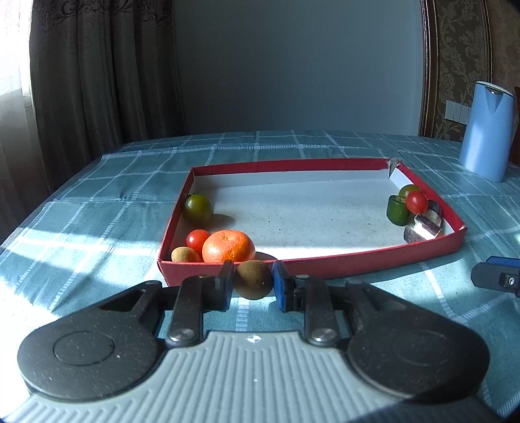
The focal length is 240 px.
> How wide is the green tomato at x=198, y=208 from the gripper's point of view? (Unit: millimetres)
33 millimetres wide.
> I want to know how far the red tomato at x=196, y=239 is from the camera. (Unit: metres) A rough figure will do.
0.21 metres from the camera.
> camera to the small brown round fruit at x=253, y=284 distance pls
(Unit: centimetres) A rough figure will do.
I'd say 12 centimetres.
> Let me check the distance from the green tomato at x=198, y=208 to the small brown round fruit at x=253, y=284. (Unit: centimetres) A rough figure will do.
roughly 15 centimetres
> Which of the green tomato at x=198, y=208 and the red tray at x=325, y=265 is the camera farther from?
That would be the green tomato.
